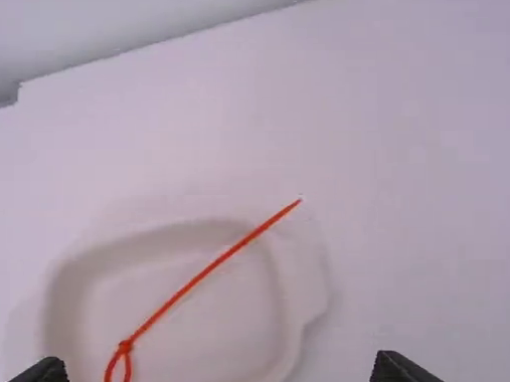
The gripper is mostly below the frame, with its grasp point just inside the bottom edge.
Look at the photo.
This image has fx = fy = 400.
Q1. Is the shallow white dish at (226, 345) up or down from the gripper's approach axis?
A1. Down

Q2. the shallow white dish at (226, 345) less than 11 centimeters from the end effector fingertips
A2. No

